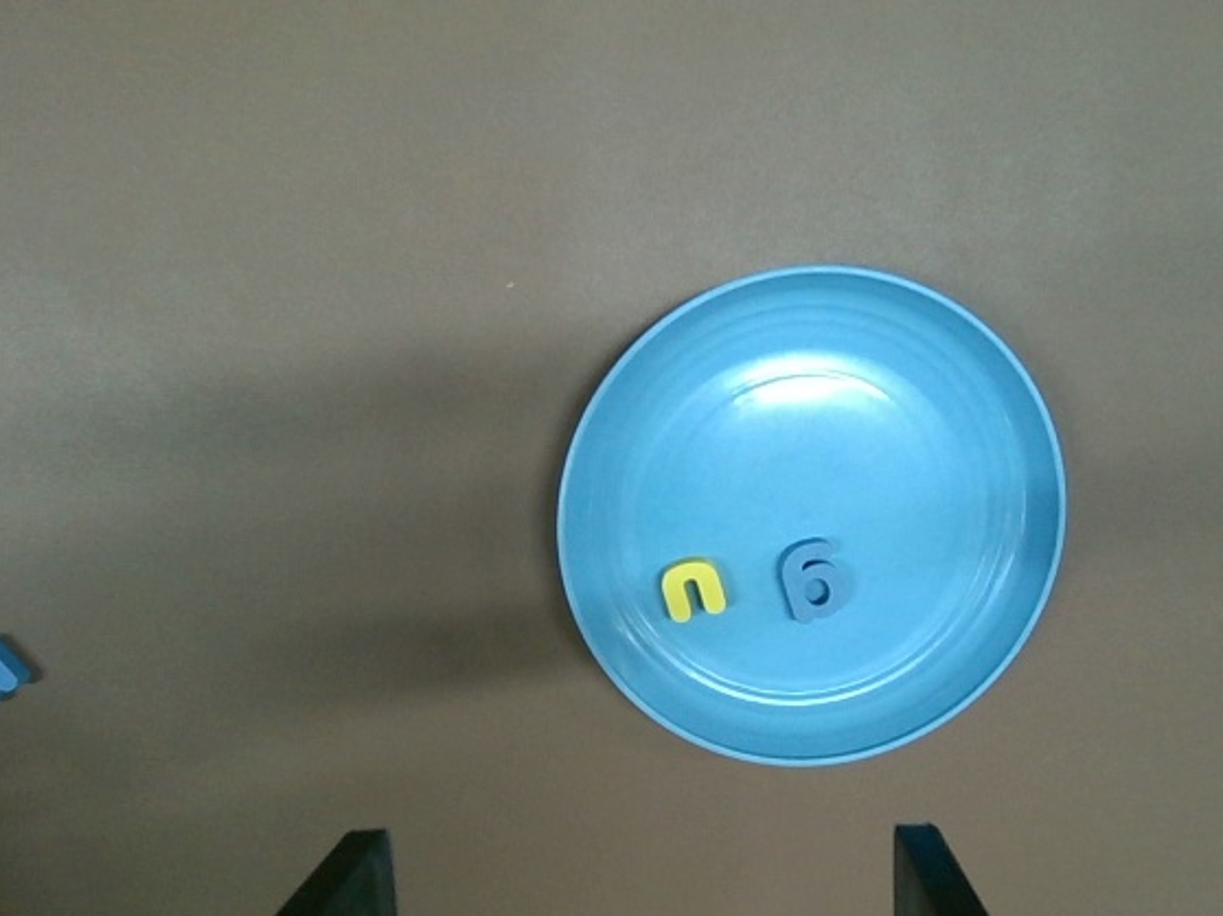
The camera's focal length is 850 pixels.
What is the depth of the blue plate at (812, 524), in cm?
33.0
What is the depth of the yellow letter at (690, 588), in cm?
35.2
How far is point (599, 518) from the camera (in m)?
0.331
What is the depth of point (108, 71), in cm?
29.5
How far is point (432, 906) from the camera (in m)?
0.379
